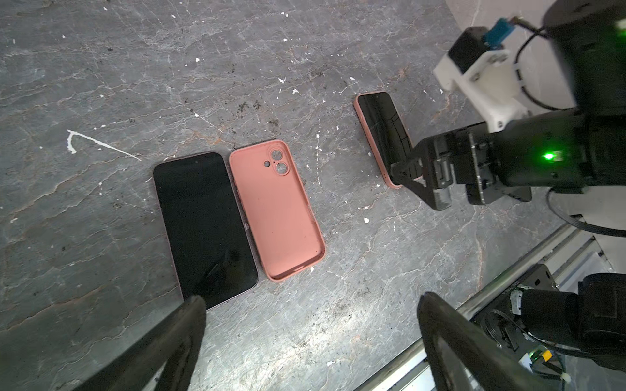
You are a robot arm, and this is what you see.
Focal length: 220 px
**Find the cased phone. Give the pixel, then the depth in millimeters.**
(379, 129), 343 millimeters

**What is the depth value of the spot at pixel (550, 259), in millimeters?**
Its depth is about 399 millimeters.

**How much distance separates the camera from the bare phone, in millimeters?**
It's 230 millimeters away.

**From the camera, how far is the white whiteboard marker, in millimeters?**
I don't see a white whiteboard marker.

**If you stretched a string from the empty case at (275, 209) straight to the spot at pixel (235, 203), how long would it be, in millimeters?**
47 millimeters

